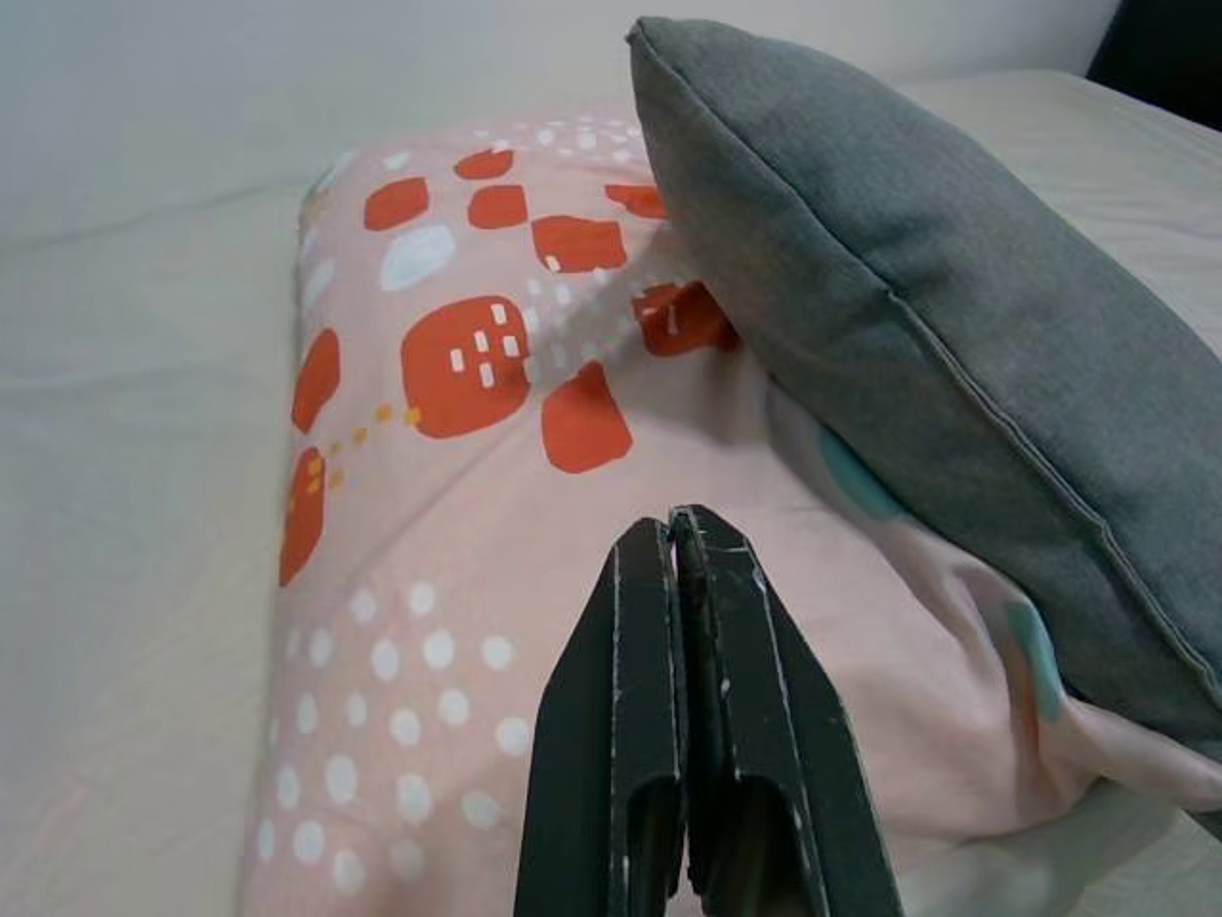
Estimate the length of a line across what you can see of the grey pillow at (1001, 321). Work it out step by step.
True size ≈ 11.1 cm
Edge pixels: (861, 455), (1086, 241)
Size in the image = √((1086 - 861)² + (455 - 241)²) = 311 px
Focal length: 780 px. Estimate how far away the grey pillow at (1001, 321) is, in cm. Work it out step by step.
Distance from the camera = focal length × true size / size in the image = 780 × 11.1 / 311 = 27.8 cm
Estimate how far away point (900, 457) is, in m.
0.292
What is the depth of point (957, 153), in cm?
26.0
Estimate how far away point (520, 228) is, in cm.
43.8
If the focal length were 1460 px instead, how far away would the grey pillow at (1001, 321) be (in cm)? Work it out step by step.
Distance from the camera = focal length × true size / size in the image = 1460 × 11.1 / 311 = 52.1 cm
